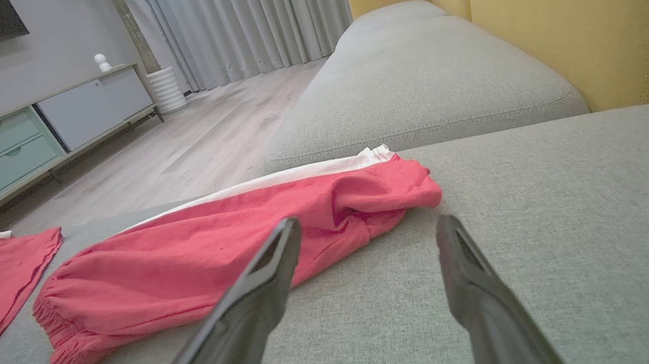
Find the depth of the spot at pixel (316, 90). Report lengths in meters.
0.817 meters.
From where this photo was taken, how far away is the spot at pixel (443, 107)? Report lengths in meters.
0.520 meters.
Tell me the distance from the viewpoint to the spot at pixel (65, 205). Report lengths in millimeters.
1843 millimeters.
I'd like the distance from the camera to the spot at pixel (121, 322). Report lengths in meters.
0.213 meters.
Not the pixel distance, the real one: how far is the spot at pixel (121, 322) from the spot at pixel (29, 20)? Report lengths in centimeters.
310.0 centimeters.
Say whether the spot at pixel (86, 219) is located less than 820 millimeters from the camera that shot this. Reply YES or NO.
NO.
